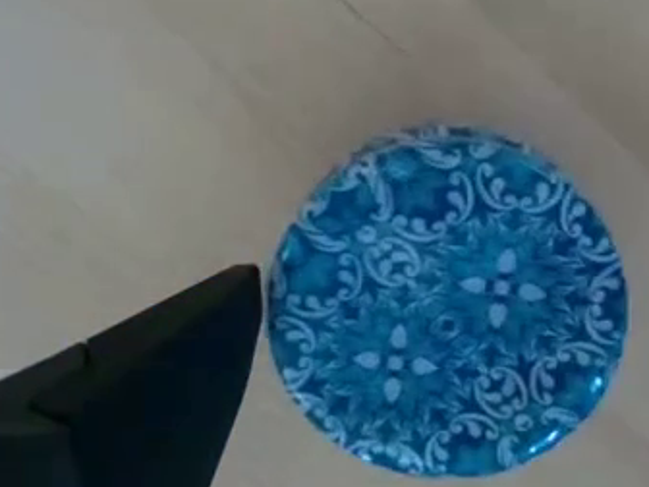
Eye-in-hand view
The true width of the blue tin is 2.3 in.
